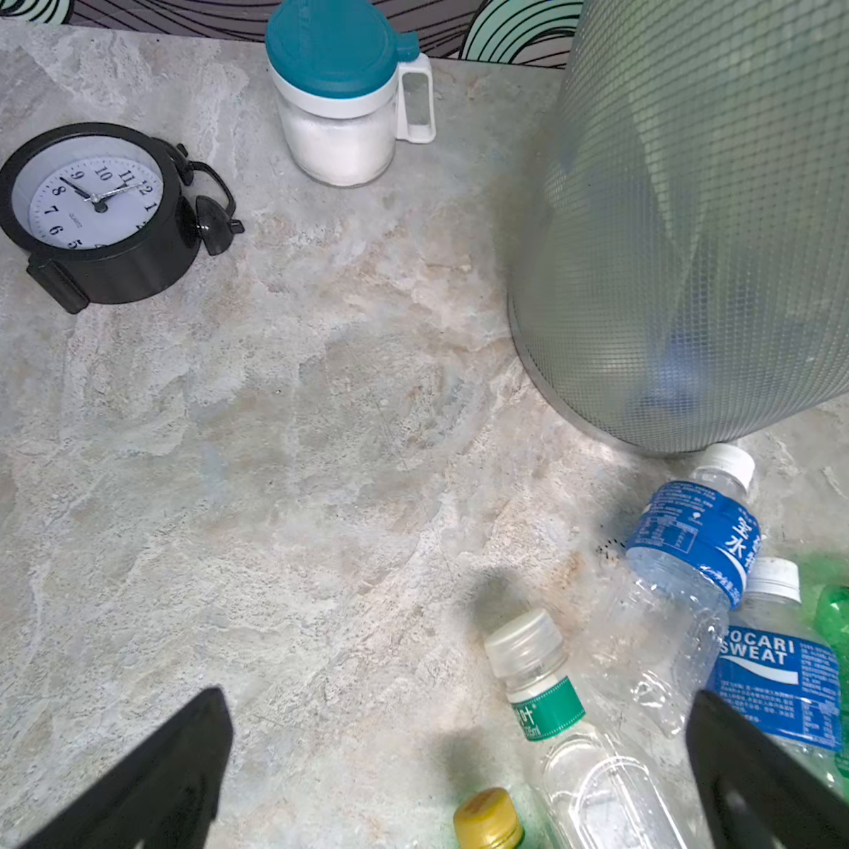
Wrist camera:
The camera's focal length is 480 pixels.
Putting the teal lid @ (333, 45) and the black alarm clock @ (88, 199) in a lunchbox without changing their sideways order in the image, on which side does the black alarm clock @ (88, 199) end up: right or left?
Left.
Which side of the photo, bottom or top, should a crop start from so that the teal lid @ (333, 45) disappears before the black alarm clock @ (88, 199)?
Top.
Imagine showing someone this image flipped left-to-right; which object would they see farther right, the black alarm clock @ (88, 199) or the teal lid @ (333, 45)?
The black alarm clock.
